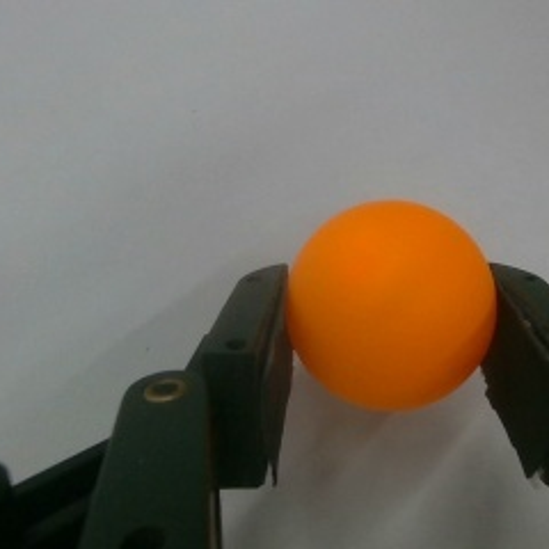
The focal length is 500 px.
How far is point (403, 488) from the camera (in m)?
0.111
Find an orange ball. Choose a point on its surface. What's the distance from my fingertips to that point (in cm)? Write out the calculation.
Where the fingertips would meet: at (381, 307), depth ≈ 11.4 cm
Orange ball: at (390, 305), depth ≈ 7.2 cm
Forward = object depth - fingertip depth = 7.2 - 11.4 = -4.2 cm
Right of the fingertips ≈ -0.2 cm
Down from the fingertips ≈ -0.3 cm
Total distance = √(forward² + right² + down²) = √((-4.2)² + (-0.2)² + (-0.3)²) = 4.2 cm
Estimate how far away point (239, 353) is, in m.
0.069
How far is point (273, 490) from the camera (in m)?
0.109
